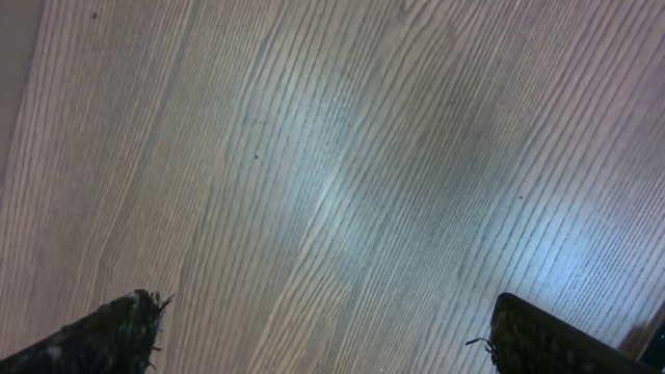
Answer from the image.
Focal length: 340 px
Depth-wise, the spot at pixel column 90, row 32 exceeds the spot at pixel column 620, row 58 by 6.5 centimeters.
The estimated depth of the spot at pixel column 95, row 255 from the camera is 41.4 centimeters.
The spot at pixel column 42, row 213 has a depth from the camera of 41.6 centimeters.
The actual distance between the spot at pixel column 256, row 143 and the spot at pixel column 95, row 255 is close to 25.3 centimeters.
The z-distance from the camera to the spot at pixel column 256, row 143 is 36.8 centimeters.
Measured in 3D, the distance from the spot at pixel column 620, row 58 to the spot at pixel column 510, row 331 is 35.3 centimeters.
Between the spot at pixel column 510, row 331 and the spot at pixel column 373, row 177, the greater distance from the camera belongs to the spot at pixel column 373, row 177.
